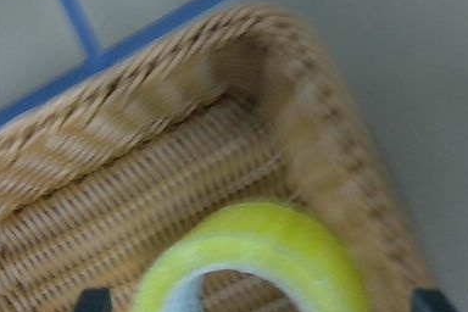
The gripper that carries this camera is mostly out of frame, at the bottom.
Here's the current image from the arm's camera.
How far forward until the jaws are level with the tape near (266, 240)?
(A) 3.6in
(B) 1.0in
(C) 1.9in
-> (A) 3.6in
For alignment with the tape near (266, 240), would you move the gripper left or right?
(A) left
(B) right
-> (B) right
